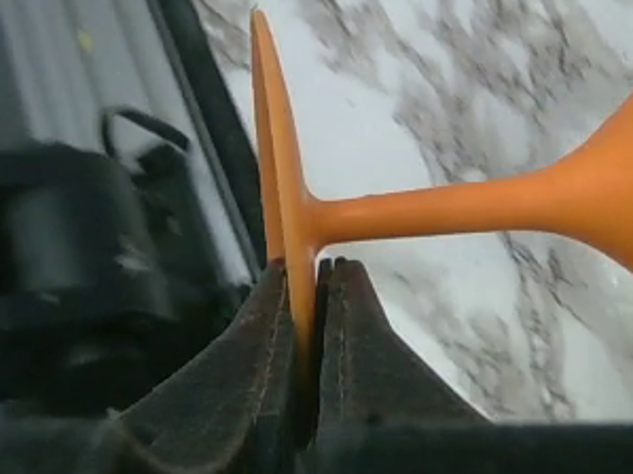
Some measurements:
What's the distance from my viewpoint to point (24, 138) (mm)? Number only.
473
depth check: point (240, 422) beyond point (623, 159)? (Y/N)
N
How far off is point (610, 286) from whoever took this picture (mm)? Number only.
341
